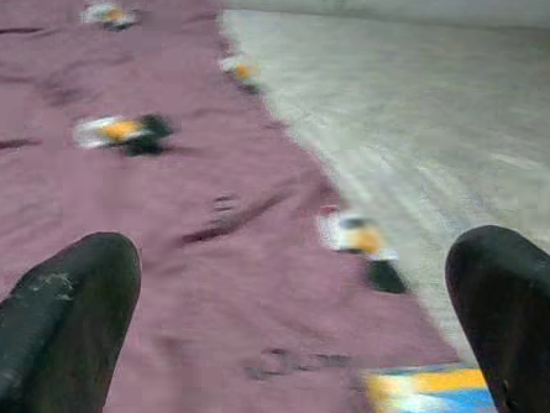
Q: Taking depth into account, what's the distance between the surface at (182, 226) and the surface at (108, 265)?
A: 39.9 centimetres
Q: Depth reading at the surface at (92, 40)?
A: 86.3 centimetres
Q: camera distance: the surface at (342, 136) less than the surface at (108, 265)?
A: no
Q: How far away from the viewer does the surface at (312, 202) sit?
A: 55.5 centimetres
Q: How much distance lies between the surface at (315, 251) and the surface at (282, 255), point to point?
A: 3.5 centimetres
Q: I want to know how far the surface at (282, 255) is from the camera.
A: 47.1 centimetres
